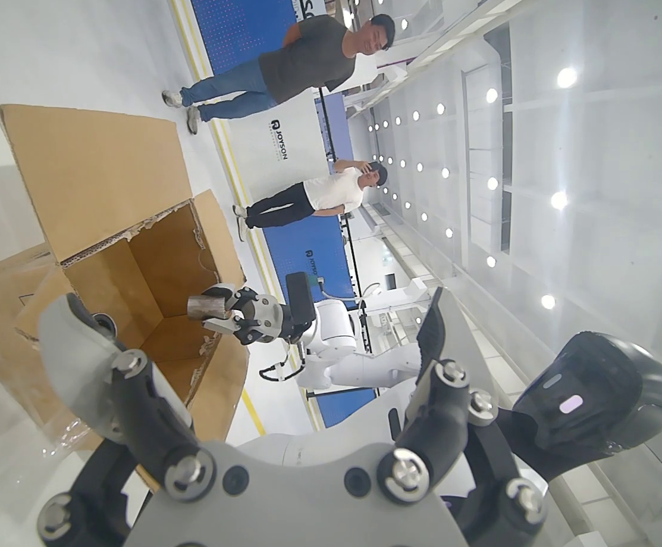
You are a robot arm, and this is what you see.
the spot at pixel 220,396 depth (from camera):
0.438 m
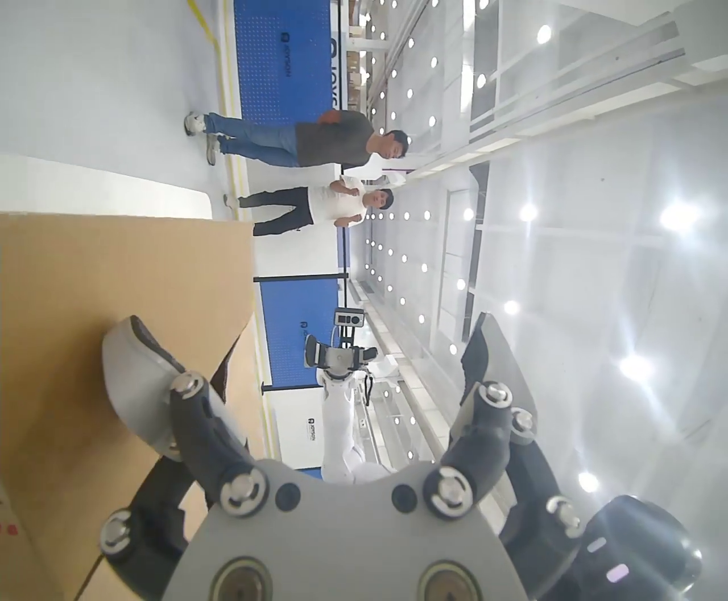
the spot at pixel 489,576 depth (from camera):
0.046 m
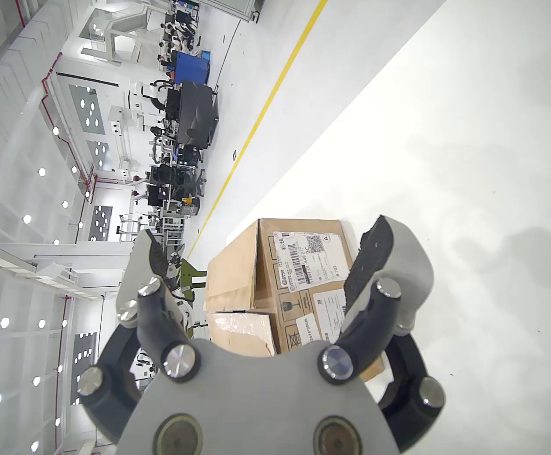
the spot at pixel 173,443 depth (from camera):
0.042 m
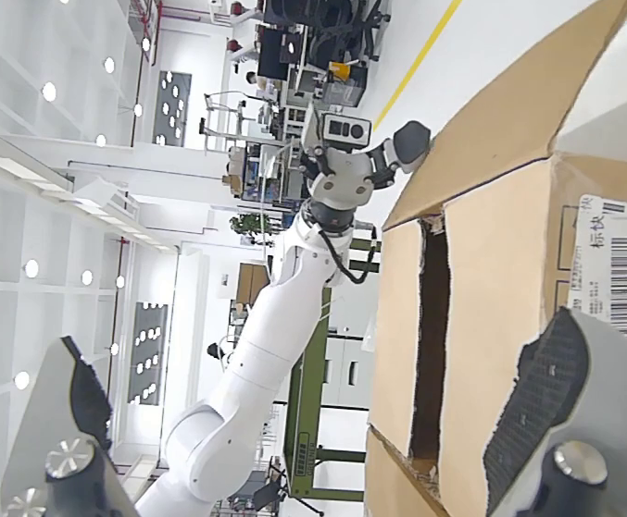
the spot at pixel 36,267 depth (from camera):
5.560 m
